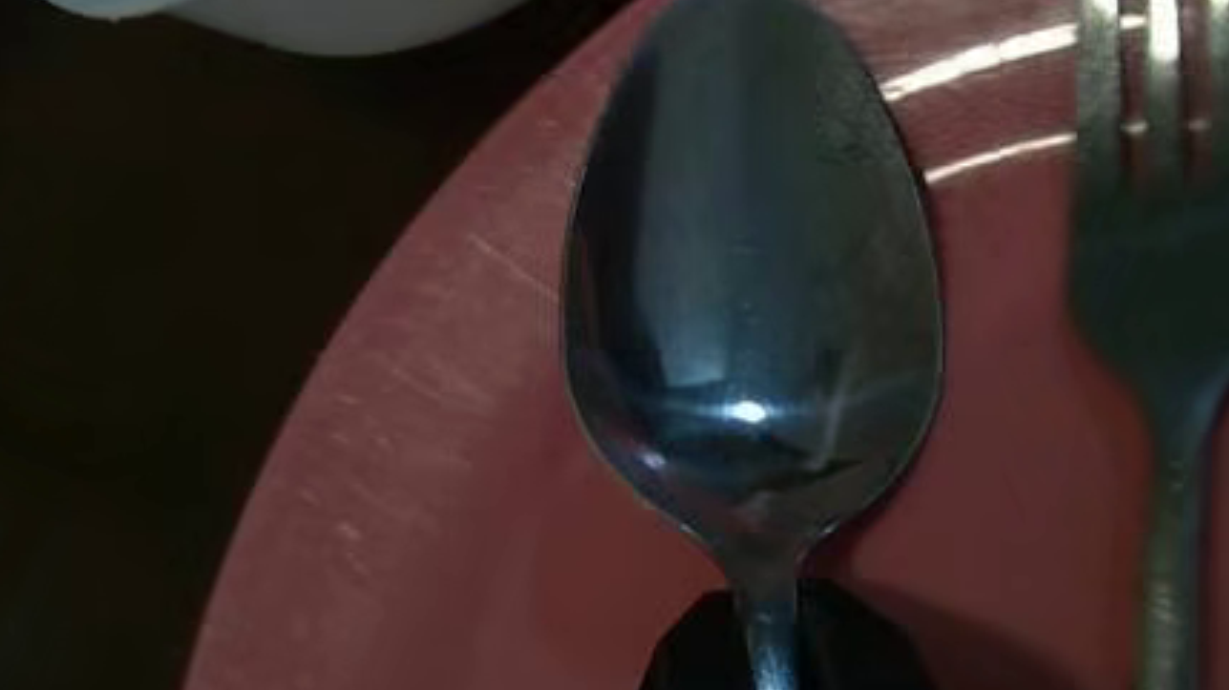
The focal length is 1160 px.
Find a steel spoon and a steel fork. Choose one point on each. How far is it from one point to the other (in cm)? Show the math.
Steel spoon: at (749, 287), depth: about 11.0 cm
Steel fork: at (1201, 198), depth: about 9.5 cm
Difference across the image: about 3.6 cm
Depth difference = 11.0 - 9.5 = 1.5 cm
Total distance = sqrt(difference across the image^2 + depth difference^2) = sqrt(3.6^2 + 1.5^2) = 3.9 cm
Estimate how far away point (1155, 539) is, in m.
0.090
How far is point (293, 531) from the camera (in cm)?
14.5
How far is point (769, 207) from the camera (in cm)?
11.1
